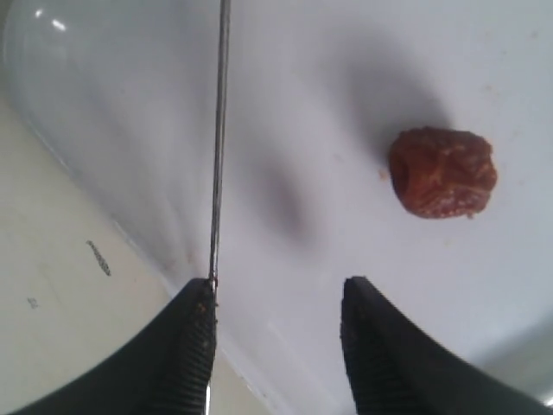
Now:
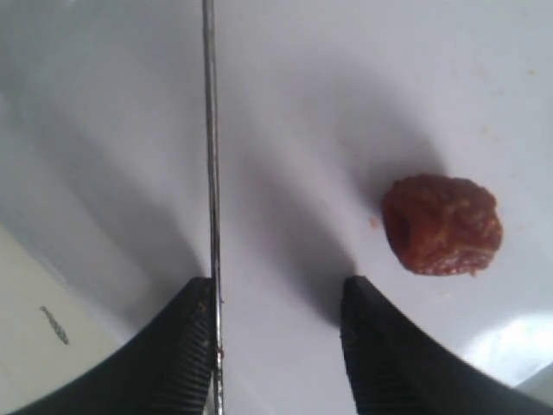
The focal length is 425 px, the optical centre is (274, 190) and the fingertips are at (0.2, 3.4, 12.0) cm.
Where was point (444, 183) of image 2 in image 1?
[444, 132]
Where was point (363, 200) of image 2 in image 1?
[372, 152]
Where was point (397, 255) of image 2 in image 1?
[400, 199]
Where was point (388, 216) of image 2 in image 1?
[394, 165]
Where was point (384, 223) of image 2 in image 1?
[391, 172]
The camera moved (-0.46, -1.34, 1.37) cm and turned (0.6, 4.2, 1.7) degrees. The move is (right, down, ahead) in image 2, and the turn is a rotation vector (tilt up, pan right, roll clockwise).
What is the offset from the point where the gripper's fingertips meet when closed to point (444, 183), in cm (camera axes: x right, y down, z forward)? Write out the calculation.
Same point in image 1: (444, 132)
Lens distortion: small
With the camera's turn undone = (444, 132) rotated by (-0.6, -4.2, -1.7) degrees = (407, 134)
Shift in y = 134 - 183 = -49 px
Pixels from centre = 134 - 190 = -56 px
Depth = (focal length * move down - pixels from centre * move ahead) / shift = (425 * (-1.34) - (-56) * 1.37) / (-49) = (-569.5 - (-76.72)) / (-49) = -492.78 / (-49) = 10.1 cm
Right of the camera = (x - centre x) * depth / focal length = (444 - 274) * 10.1 / 425 = 4.0 cm
Down from the camera = (y - centre y) * depth / focal length = (183 - 190) * 10.1 / 425 = -0.2 cm
From the fingertips = (right, down, depth) - fingertips = (4.0, -0.2, 10.1) - (0.2, 3.4, 12.0) = (3.8, -3.6, -1.9) cm
If I closed now, would that point be between the fingertips? no
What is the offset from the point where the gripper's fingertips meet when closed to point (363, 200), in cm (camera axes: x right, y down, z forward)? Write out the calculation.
Same point in image 1: (372, 152)
Lens distortion: small
With the camera's turn undone = (372, 152) rotated by (-0.6, -4.2, -1.7) degrees = (339, 155)
Shift in y = 155 - 200 = -45 px
Pixels from centre = 155 - 190 = -35 px
Depth = (focal length * move down - pixels from centre * move ahead) / shift = (425 * (-1.34) - (-35) * 1.37) / (-45) = (-569.5 - (-47.95)) / (-45) = -521.55 / (-45) = 11.6 cm
Right of the camera = (x - centre x) * depth / focal length = (363 - 274) * 11.6 / 425 = 2.4 cm
Down from the camera = (y - centre y) * depth / focal length = (200 - 190) * 11.6 / 425 = 0.3 cm
From the fingertips = (right, down, depth) - fingertips = (2.4, 0.3, 11.6) - (0.2, 3.4, 12.0) = (2.2, -3.1, -0.4) cm
If I closed now, would that point be between the fingertips? no
